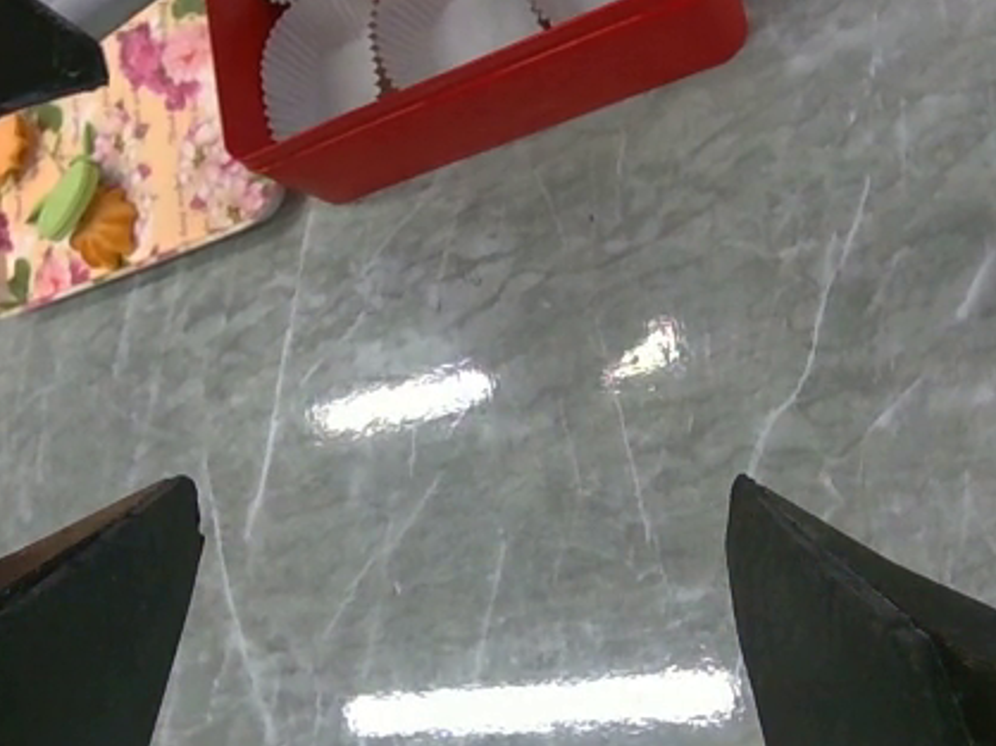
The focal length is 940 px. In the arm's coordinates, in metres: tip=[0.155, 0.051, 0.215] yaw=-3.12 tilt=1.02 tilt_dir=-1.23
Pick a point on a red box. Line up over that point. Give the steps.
Red box: pixel (675, 29)
Going straight down, the gripper lands at: (750, 474)
Offset right in the picture ≈ -0.015 m
Offset up in the picture ≈ 0.153 m
Picture right, in the arm's axes = (cos(yaw), sin(yaw)) = (cos(-3.12), sin(-3.12)) = (-1.000, -0.022)
Picture up, in the arm's axes = (-sin(yaw), cos(yaw)) = (0.022, -1.000)
Move = offset right * picture right + offset up * picture up = -0.015 * (-1.000, -0.022) + 0.153 * (0.022, -1.000) = (0.018, -0.153) m
Target = tip + move = (0.155, 0.051) + (0.018, -0.153) = (0.173, -0.102) m
Length of the move = sqrt(0.018^2 + (-0.153)^2) = 0.154 m
Lined up to begin with (within 0.02 m)? 0.154 >= 0.02, so no
